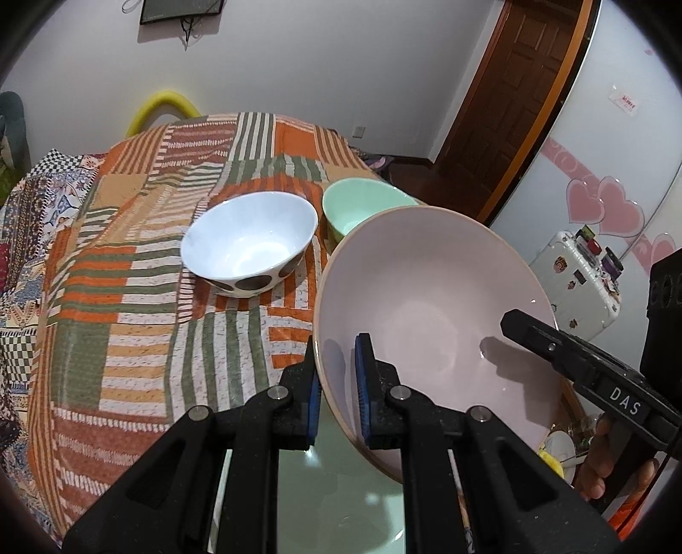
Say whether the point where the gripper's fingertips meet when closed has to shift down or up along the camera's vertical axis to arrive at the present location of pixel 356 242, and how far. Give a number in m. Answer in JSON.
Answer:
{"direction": "up", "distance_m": 0.051}

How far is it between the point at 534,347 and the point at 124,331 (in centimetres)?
34.9

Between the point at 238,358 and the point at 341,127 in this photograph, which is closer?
the point at 238,358

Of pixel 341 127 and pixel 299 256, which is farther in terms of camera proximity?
pixel 341 127

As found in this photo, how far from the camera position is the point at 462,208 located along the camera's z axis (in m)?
1.909

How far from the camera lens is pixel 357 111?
1494mm

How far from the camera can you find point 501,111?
1.374m

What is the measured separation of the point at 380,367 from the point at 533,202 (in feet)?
4.353

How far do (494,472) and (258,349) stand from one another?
0.198m

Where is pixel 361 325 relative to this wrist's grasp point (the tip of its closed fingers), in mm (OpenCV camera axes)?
(10, -8, 5)

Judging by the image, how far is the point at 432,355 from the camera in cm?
15.4

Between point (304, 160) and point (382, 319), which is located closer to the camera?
point (382, 319)

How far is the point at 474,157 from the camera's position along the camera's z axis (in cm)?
170.7

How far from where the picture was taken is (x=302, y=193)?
1.190ft

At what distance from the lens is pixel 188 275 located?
0.256 meters

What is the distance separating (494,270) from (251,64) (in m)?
1.452

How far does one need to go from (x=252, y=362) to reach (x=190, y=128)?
2.086 ft

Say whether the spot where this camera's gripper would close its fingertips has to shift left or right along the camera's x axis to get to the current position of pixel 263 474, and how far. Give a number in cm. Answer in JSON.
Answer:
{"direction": "left", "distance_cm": 1.8}

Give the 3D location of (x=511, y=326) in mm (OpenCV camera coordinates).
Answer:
(102, 30, 132)

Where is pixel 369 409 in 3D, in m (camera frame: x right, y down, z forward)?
(0.008, 0.041, 0.072)

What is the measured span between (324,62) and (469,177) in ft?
4.491

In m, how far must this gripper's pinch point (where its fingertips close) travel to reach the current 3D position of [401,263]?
0.058

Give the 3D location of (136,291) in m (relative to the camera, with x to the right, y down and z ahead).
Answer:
(-0.233, 0.018, 0.229)

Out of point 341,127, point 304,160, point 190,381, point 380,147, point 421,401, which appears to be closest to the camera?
point 421,401

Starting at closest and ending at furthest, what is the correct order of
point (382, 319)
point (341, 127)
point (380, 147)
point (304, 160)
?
point (382, 319)
point (304, 160)
point (341, 127)
point (380, 147)

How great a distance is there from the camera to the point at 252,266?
0.271 meters

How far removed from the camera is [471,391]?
5.58 inches
